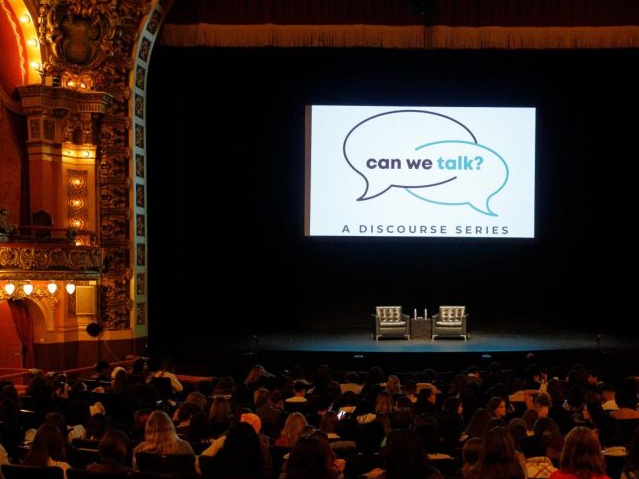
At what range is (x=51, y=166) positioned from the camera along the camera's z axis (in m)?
17.1

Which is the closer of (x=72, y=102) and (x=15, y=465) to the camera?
(x=15, y=465)

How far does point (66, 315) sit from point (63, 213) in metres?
2.00

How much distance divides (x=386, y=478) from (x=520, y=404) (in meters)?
4.33

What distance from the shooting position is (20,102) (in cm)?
1689

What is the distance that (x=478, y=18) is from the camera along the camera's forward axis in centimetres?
1784

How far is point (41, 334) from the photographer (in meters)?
16.5

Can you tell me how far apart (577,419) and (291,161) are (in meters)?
13.1

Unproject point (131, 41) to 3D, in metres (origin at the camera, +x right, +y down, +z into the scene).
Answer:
(-3.68, -3.91, 17.59)

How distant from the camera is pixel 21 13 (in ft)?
54.8

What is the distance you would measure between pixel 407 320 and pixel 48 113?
26.9ft

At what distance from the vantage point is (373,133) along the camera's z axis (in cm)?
1795

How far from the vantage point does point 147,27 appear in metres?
17.9

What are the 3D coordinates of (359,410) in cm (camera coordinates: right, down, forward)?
(40, 170, 831)

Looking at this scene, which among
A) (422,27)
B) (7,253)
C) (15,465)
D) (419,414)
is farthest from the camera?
(422,27)

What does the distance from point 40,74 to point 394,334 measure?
8.58m

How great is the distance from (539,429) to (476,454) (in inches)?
55.8

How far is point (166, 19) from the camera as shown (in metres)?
18.6

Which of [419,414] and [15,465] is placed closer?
[15,465]

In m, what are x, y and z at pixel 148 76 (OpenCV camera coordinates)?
(-3.64, -3.50, 19.06)

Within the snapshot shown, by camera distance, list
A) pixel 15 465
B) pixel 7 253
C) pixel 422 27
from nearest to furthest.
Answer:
pixel 15 465, pixel 7 253, pixel 422 27

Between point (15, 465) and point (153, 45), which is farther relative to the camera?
point (153, 45)

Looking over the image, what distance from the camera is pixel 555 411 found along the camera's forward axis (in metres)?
7.33
